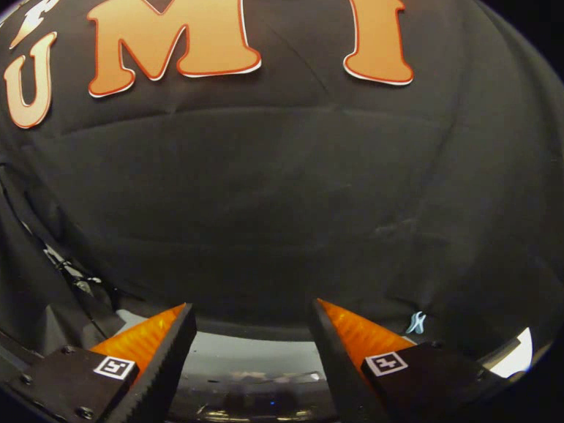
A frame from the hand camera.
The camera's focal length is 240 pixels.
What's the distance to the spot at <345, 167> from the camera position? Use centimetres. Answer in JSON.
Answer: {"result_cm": 46.6}
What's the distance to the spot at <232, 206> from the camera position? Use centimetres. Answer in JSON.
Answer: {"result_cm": 52.9}
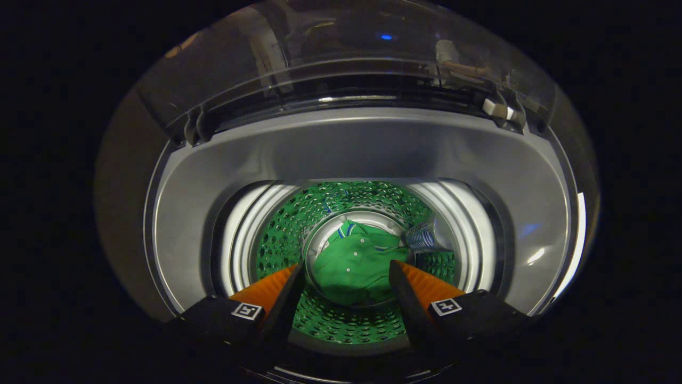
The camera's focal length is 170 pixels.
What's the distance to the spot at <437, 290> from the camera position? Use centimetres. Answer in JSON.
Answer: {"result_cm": 9.1}
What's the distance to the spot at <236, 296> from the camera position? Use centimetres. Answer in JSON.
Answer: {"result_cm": 8.1}
